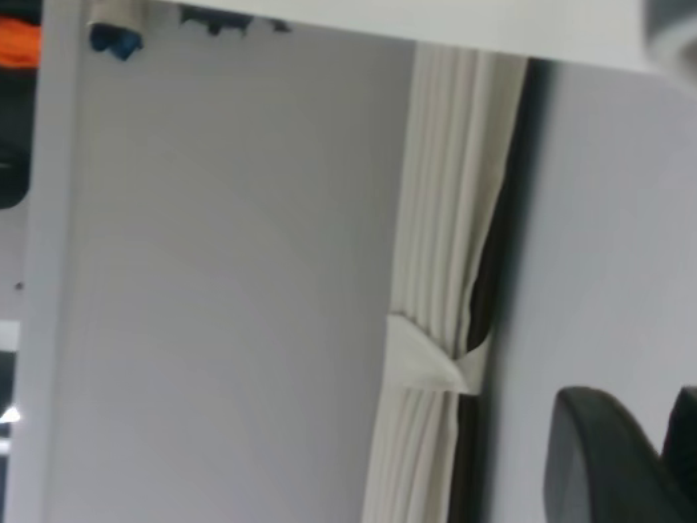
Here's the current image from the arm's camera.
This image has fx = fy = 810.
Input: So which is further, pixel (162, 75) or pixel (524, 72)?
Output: pixel (162, 75)
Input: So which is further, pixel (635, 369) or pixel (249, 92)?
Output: pixel (249, 92)
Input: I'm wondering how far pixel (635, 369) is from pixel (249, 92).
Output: 0.79 m
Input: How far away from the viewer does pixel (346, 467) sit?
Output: 1.33 m
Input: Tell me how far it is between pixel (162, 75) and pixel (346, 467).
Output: 0.70 m
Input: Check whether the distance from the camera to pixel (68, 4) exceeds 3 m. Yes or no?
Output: no
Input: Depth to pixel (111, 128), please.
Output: 1.29 m
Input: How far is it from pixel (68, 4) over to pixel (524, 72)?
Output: 0.71 m
